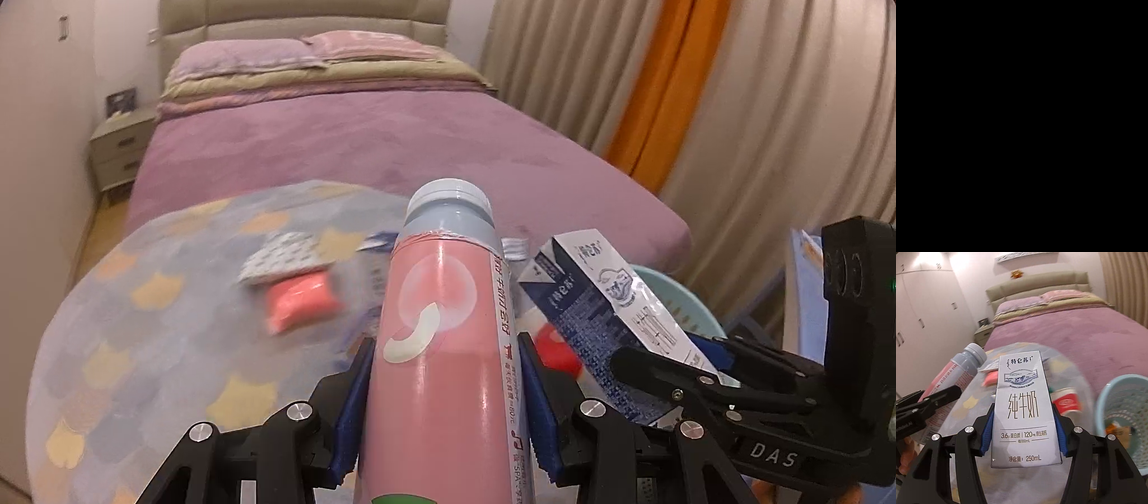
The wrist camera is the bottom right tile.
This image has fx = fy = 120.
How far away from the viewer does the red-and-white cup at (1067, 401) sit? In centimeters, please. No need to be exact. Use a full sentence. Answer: The red-and-white cup at (1067, 401) has a depth from the camera of 20 cm.
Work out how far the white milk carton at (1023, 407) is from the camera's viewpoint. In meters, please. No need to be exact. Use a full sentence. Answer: Relative to the camera, the white milk carton at (1023, 407) sits at a depth of 0.11 m.
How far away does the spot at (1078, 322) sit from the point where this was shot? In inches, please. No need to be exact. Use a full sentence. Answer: The estimated depth of the spot at (1078, 322) from the camera is 37 in.
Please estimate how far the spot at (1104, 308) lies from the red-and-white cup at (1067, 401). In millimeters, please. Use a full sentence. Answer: The real-world distance between the spot at (1104, 308) and the red-and-white cup at (1067, 401) is approximately 1720 mm.
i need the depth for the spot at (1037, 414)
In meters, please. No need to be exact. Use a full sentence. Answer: Measured from the camera, the spot at (1037, 414) is 0.10 m away.
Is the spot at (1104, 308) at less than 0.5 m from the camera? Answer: No
